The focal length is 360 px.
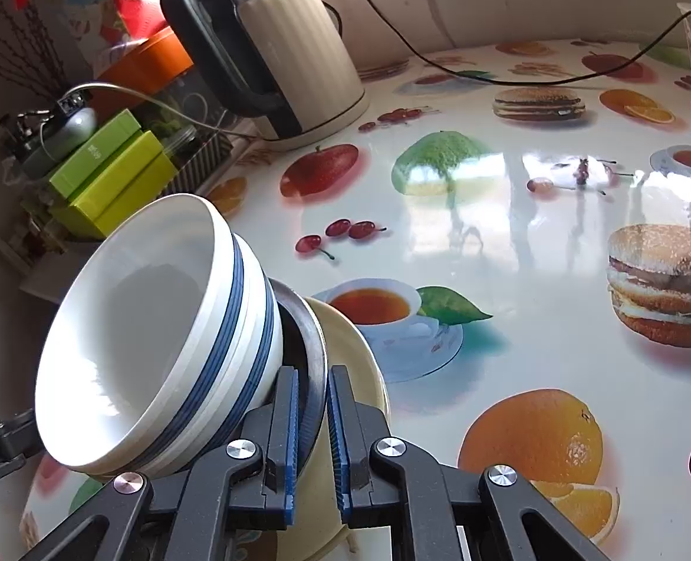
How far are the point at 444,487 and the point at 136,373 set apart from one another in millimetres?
137

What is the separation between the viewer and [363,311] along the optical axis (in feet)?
0.688

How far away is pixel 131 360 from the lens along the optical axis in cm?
14.2

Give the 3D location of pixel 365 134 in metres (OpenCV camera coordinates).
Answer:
(0.023, -0.149, 0.350)

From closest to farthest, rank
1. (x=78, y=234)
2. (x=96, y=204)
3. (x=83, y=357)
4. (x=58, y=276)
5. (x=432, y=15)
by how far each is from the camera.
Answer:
(x=83, y=357)
(x=96, y=204)
(x=432, y=15)
(x=78, y=234)
(x=58, y=276)

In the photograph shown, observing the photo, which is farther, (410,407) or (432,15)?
(432,15)

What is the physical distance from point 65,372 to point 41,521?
22.9 cm

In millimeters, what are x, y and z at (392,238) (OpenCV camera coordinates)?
(32, -27, 239)

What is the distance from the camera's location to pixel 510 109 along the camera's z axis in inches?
11.26

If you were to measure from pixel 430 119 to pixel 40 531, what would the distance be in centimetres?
53.1

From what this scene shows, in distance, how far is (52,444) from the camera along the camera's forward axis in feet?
0.288

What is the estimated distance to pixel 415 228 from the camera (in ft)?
0.776

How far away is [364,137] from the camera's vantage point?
1.138 feet

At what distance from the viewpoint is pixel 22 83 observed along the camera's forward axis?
0.479 metres

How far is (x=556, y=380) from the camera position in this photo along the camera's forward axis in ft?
0.461

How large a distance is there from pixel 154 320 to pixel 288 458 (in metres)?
0.108

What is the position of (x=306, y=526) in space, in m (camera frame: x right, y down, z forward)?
(-0.012, 0.093, 0.113)

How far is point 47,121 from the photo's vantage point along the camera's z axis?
0.354 meters

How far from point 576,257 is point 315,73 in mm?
302

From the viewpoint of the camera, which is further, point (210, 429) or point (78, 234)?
point (78, 234)

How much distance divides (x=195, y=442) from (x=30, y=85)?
912mm

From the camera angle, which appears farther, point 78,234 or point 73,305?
point 78,234

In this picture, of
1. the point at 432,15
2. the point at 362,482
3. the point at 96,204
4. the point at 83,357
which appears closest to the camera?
the point at 362,482
